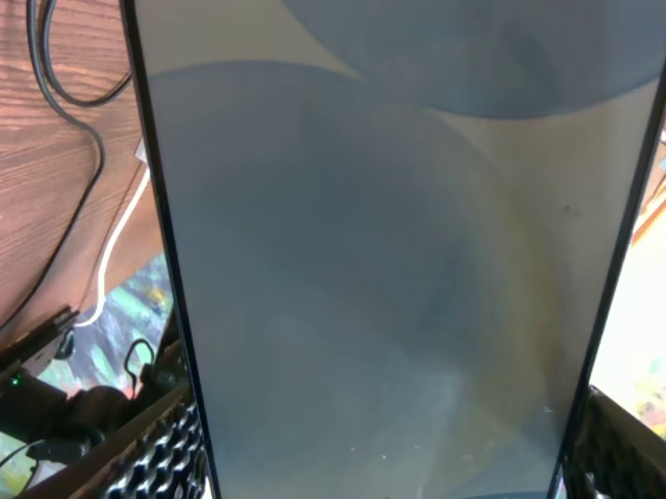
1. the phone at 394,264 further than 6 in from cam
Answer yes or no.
no
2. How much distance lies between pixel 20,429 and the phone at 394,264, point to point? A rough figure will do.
around 23 in
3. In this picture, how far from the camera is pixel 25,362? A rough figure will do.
around 22 in
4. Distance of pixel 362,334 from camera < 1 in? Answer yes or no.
no
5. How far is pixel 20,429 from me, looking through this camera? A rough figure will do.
around 20 in
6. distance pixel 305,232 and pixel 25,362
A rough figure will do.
around 24 in
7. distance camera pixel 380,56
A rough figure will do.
around 2 in
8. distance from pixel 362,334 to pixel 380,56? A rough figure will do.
around 2 in
